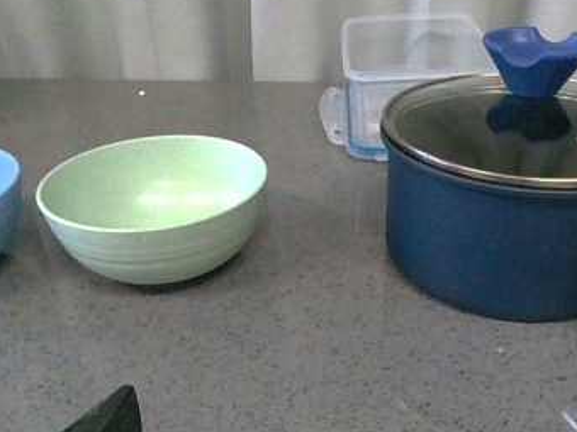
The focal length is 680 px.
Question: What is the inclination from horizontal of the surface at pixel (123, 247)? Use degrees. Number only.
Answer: 80

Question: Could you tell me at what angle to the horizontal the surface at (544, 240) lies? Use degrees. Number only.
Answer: 87

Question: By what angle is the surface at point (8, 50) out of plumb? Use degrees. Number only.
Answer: 4

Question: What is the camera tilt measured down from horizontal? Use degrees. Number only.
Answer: 28

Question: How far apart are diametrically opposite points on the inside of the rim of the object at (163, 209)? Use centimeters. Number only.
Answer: 12.5

